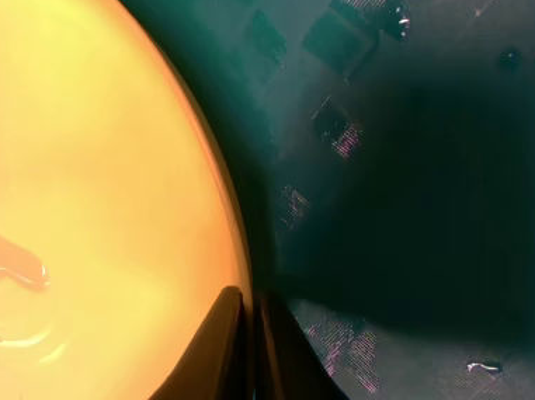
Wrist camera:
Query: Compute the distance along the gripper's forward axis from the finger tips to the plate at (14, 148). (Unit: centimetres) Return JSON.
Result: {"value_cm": 4.0}
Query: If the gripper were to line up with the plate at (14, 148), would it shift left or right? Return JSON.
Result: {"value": "left"}
